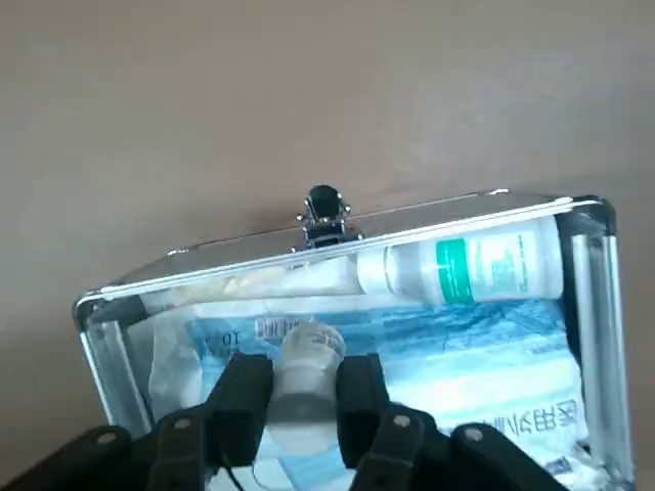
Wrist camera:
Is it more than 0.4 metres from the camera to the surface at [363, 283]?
No.

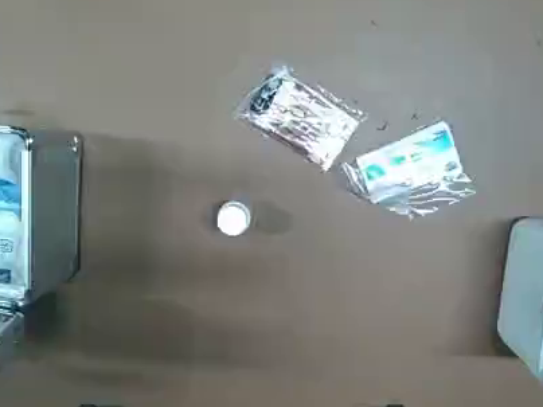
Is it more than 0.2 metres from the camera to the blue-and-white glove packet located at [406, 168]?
Yes.

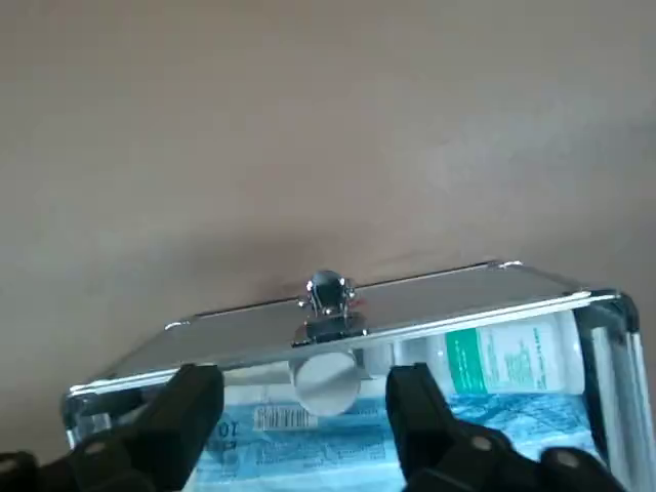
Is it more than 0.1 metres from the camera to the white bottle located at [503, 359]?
Yes.

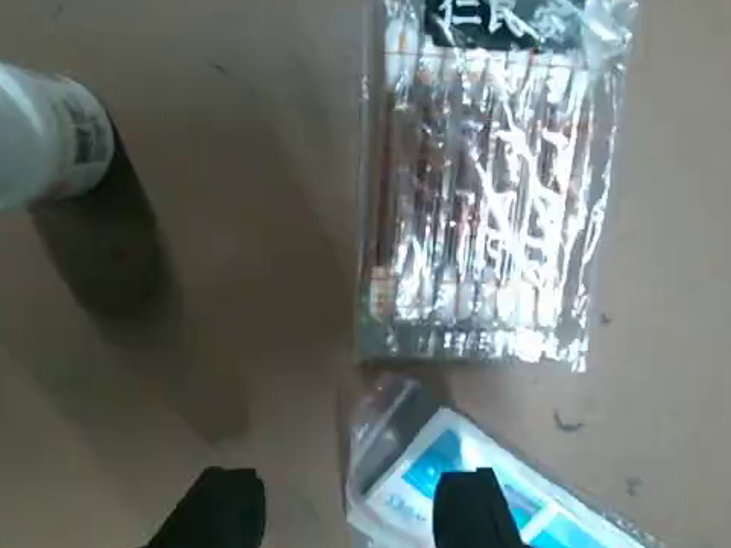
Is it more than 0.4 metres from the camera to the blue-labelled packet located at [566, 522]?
No.

